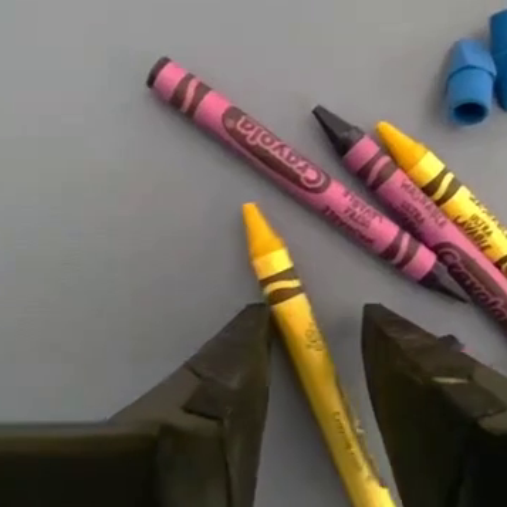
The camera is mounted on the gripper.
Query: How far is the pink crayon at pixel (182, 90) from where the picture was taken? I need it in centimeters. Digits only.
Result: 10.3
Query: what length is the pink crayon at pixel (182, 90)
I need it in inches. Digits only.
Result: 3.5
